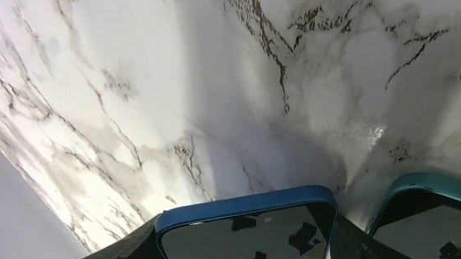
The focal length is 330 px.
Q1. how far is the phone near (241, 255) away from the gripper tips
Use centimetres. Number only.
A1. 2.1

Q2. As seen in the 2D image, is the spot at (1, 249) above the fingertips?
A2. no

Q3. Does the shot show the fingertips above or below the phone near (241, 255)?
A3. above

